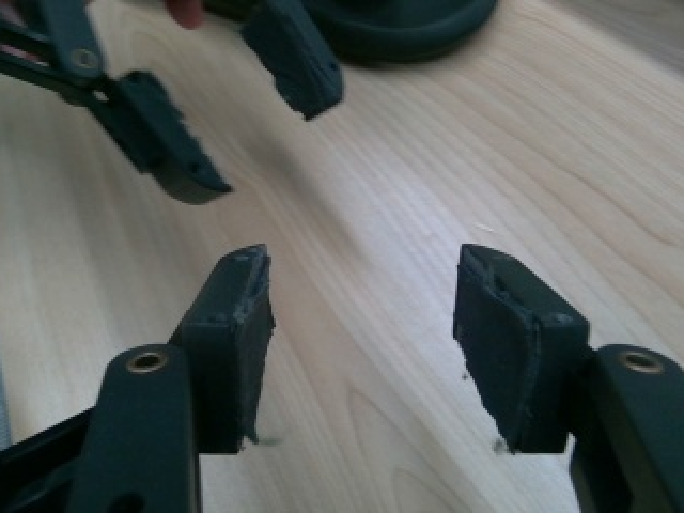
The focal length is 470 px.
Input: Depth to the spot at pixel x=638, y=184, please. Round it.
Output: The distance from the camera to the spot at pixel x=638, y=184 is 19 cm.
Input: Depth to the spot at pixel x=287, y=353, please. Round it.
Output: The distance from the camera to the spot at pixel x=287, y=353 is 18 cm.
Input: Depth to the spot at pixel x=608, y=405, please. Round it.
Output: The distance from the camera to the spot at pixel x=608, y=405 is 6 cm.
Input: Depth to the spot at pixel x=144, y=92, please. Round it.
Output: The distance from the camera to the spot at pixel x=144, y=92 is 12 cm.
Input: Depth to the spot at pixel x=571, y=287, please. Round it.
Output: The distance from the camera to the spot at pixel x=571, y=287 is 17 cm.
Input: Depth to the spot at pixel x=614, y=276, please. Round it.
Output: The distance from the camera to the spot at pixel x=614, y=276 is 17 cm.
